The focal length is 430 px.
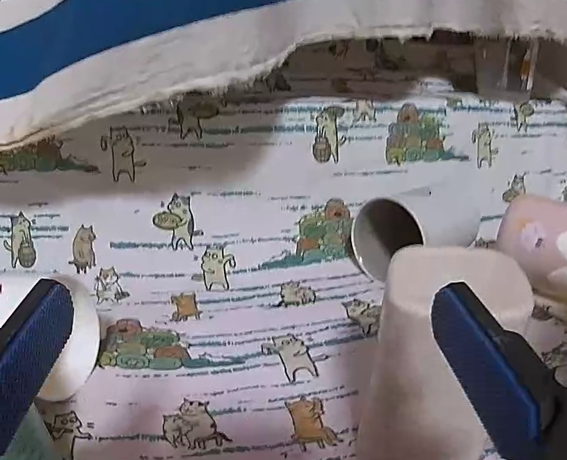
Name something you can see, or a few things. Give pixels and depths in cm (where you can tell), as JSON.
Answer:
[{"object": "cat-print cloth", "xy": [238, 321], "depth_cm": 31.8}, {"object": "cream cup", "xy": [439, 363]}]

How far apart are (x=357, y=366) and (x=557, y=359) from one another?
0.14m

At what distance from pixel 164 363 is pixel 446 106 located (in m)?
0.37

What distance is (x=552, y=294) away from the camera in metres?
0.32

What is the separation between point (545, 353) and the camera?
25.5 centimetres

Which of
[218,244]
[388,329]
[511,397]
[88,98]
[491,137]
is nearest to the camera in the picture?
[511,397]

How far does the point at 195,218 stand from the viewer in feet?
1.28

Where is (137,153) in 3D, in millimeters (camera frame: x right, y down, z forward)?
(-131, -67, 362)

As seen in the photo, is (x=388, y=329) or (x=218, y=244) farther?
(x=218, y=244)

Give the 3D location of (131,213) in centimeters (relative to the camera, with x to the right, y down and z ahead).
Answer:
(-13.7, -1.2, 37.0)

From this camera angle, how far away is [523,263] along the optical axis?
0.32 meters

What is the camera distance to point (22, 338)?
82 millimetres

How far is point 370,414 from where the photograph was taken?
0.18 m

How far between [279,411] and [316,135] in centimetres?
25.8

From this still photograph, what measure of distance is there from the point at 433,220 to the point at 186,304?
0.690ft

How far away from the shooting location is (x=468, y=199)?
384 millimetres

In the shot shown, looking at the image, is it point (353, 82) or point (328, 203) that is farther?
point (353, 82)

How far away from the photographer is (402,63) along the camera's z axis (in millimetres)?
550
